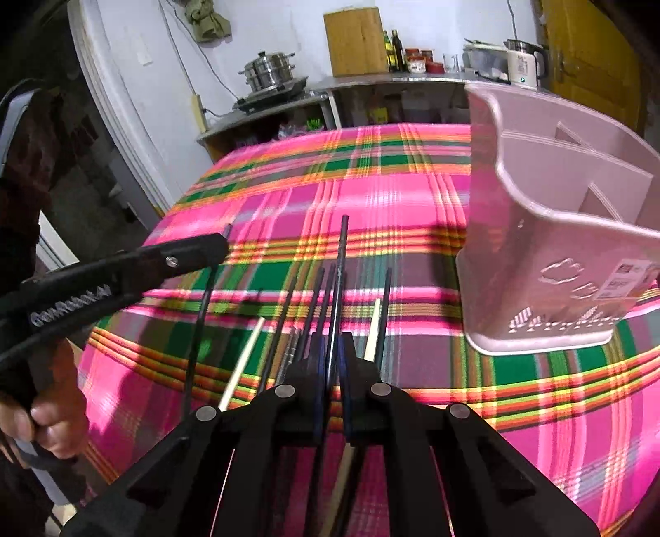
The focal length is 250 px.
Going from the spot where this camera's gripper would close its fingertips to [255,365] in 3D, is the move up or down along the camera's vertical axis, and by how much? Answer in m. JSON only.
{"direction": "down", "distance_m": 0.030}

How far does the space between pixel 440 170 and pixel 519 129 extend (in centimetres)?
17.9

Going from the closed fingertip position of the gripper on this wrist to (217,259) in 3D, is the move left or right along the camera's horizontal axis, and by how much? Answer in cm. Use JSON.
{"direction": "left", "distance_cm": 6.7}

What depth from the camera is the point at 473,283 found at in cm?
15.4

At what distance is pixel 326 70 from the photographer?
44.66 inches

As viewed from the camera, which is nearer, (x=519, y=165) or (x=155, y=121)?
(x=519, y=165)

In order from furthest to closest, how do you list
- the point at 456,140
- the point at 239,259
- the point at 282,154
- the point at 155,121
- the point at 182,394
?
the point at 155,121 > the point at 282,154 > the point at 456,140 > the point at 239,259 > the point at 182,394

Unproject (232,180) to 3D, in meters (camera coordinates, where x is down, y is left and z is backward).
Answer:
(-0.178, 0.177, -0.420)

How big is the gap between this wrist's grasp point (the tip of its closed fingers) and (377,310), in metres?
0.065

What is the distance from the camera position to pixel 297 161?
1.298ft

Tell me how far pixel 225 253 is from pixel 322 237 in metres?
0.120

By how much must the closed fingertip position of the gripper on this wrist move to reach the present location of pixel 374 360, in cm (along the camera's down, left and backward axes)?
(1.8, -2.9, -3.0)

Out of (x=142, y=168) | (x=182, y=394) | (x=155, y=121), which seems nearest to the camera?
(x=182, y=394)

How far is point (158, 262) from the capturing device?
0.099m

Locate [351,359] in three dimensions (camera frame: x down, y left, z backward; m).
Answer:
(0.033, -0.009, -0.099)

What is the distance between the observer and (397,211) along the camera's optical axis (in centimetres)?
24.6

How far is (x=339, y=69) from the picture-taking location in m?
1.088

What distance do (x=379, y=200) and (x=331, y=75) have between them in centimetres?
143.2

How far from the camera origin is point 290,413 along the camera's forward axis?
0.239ft

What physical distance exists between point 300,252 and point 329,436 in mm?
166

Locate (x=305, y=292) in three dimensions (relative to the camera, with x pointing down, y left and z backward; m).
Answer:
(0.012, 0.020, -0.211)

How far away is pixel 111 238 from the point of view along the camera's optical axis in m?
2.320

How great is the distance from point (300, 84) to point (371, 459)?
4.738ft

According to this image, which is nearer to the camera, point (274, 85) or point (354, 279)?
point (354, 279)

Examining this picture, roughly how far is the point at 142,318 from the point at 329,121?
43.36 inches

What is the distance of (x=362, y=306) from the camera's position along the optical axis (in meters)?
0.189
